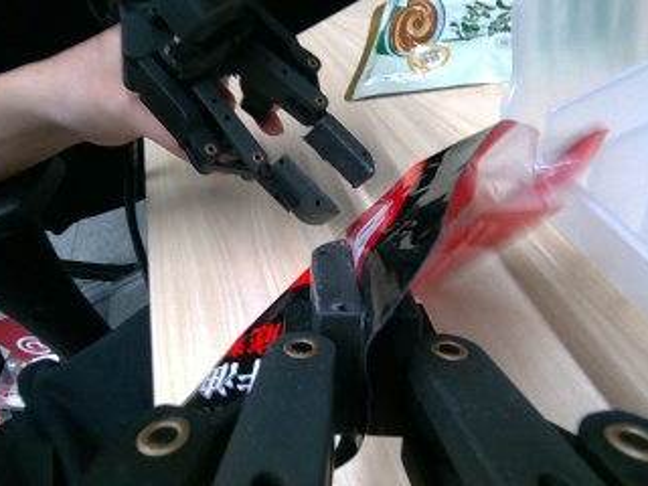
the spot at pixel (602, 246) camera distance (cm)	17
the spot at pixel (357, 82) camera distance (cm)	34
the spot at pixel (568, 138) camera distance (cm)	18
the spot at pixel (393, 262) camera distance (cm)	9
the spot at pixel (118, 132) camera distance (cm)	26
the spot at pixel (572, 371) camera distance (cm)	17
